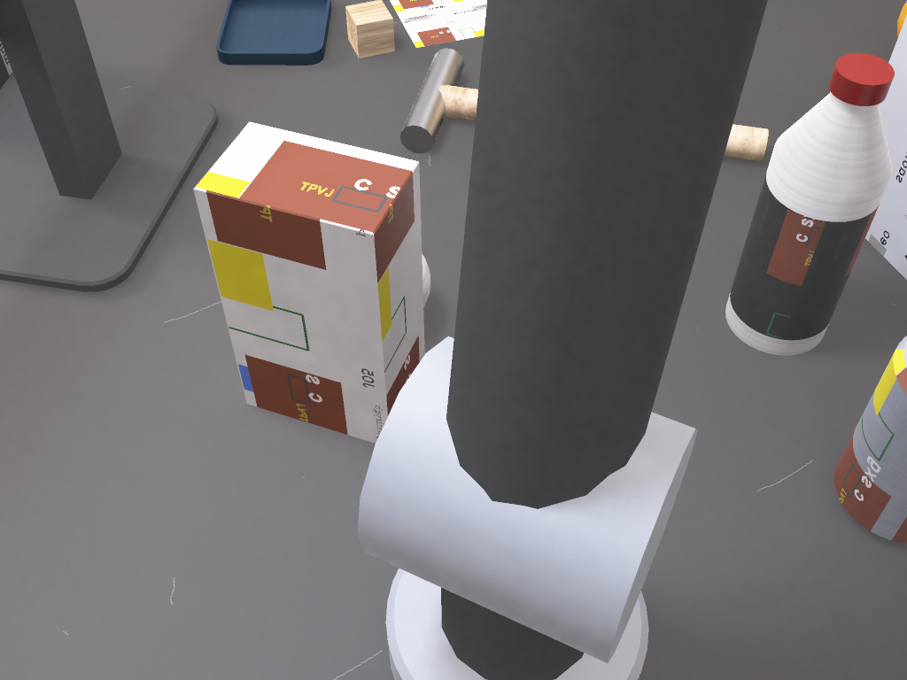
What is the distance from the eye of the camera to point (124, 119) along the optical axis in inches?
31.39

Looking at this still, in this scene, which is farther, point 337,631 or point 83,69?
point 83,69

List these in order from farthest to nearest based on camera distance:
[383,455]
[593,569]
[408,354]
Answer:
[408,354] → [383,455] → [593,569]

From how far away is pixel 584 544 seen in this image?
35.4 cm

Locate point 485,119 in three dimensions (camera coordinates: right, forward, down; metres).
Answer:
(0.009, 0.288, -0.064)

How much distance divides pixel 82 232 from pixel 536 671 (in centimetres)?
45.5

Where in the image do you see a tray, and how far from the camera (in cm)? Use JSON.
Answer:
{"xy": [274, 32], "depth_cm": 89.5}

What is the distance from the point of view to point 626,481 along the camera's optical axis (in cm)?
35.6

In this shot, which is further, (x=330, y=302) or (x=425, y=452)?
(x=330, y=302)

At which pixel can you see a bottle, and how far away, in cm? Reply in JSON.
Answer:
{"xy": [814, 212], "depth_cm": 55.9}

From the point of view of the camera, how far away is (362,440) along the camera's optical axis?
601mm

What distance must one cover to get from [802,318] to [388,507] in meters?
0.350

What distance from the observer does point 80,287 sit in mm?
678

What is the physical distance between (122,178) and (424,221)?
0.757ft

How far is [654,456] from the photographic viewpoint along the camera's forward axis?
363mm

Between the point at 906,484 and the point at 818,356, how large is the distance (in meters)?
0.146

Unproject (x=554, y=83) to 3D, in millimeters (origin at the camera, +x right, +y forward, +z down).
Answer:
(26, 259, -67)

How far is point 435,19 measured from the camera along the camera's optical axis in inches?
36.05

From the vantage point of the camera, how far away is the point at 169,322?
2.180 ft
